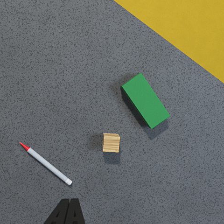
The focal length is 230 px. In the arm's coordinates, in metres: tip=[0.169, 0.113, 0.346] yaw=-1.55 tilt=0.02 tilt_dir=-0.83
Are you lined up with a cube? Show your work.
Cube: at (110, 142)
Spot straight below the gripper: (82, 128)
Error right in the picture ≈ 0.046 m
Error up in the picture ≈ -0.020 m
Picture right, in the arm's axes = (cos(yaw), sin(yaw)) = (cos(-1.55), sin(-1.55)) = (0.021, -1.000)
Picture up, in the arm's axes = (-sin(yaw), cos(yaw)) = (1.000, 0.021)
Move = error right × picture right + error up × picture up = 0.046 × (0.021, -1.000) + (-0.020) × (1.000, 0.021) = (-0.019, -0.046) m
Target = tip + move = (0.169, 0.113) + (-0.019, -0.046) = (0.150, 0.067) m
Distance to move = √((-0.019)² + (-0.046)²) = 0.050 m
Lined up (within 0.02 m)? 0.050 ≥ 0.02, so no
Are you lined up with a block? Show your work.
Block: at (145, 100)
Spot straight below the gripper: (82, 128)
Error right in the picture ≈ 0.100 m
Error up in the picture ≈ 0.045 m
Picture right, in the arm's axes = (cos(yaw), sin(yaw)) = (cos(-1.55), sin(-1.55)) = (0.021, -1.000)
Picture up, in the arm's axes = (-sin(yaw), cos(yaw)) = (1.000, 0.021)
Move = error right × picture right + error up × picture up = 0.100 × (0.021, -1.000) + 0.045 × (1.000, 0.021) = (0.047, -0.099) m
Target = tip + move = (0.169, 0.113) + (0.047, -0.099) = (0.216, 0.014) m
Distance to move = √(0.047² + (-0.099)²) = 0.110 m
Lined up (within 0.02 m)? 0.110 ≥ 0.02, so no
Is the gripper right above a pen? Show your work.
Pen: at (47, 164)
Spot straight below the gripper: (82, 128)
Error right in the picture ≈ -0.057 m
Error up in the picture ≈ -0.059 m
Picture right, in the arm's axes = (cos(yaw), sin(yaw)) = (cos(-1.55), sin(-1.55)) = (0.021, -1.000)
Picture up, in the arm's axes = (-sin(yaw), cos(yaw)) = (1.000, 0.021)
Move = error right × picture right + error up × picture up = -0.057 × (0.021, -1.000) + (-0.059) × (1.000, 0.021) = (-0.060, 0.056) m
Target = tip + move = (0.169, 0.113) + (-0.060, 0.056) = (0.109, 0.169) m
Distance to move = √((-0.060)² + 0.056²) = 0.082 m
Lined up (within 0.02 m)? 0.082 ≥ 0.02, so no
